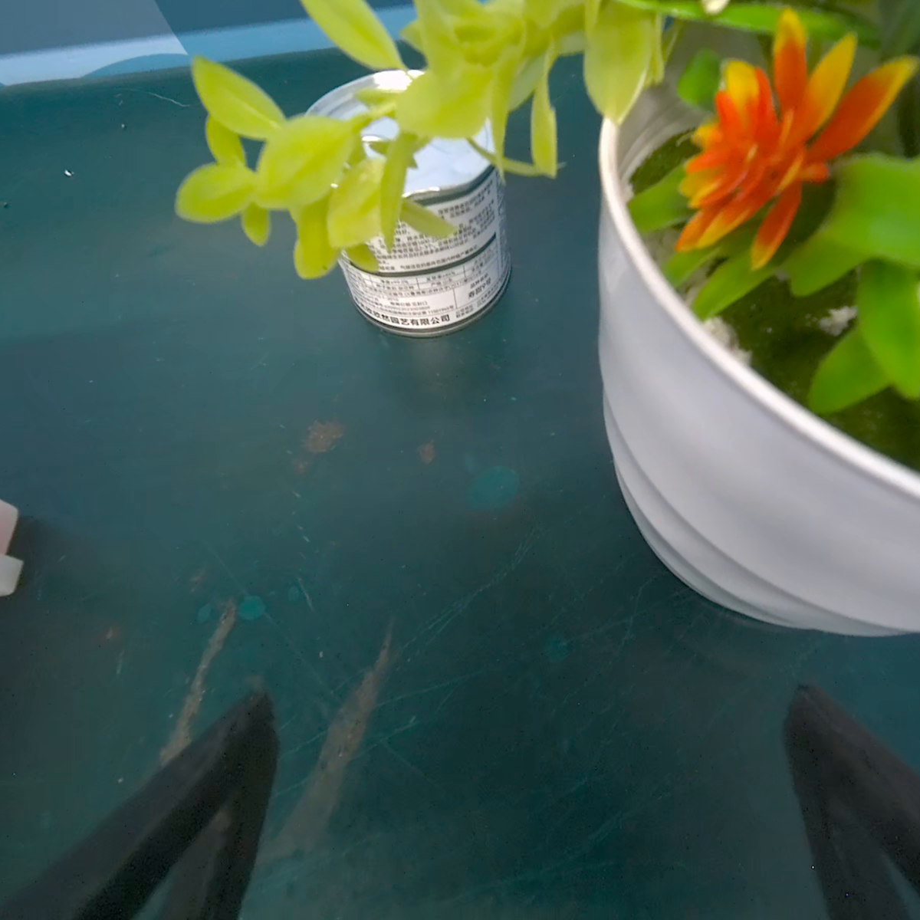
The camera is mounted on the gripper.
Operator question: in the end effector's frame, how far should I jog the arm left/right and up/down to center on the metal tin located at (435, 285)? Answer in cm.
2.9 left, 4.2 up

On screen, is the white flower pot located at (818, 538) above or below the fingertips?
above

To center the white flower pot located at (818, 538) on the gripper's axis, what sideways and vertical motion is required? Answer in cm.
4.7 right, 3.8 up

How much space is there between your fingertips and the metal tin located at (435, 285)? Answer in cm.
15.1

